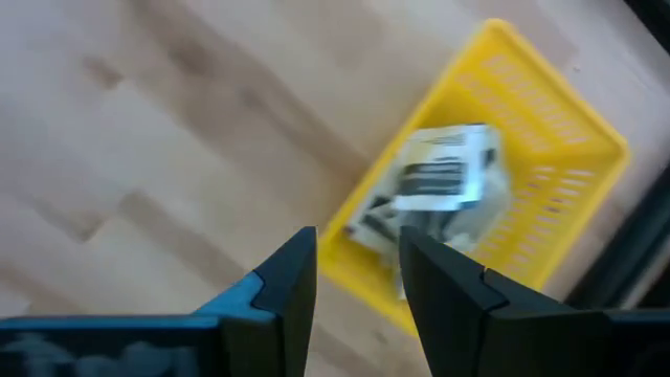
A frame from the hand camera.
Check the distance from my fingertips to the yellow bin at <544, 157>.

~17.4 cm.

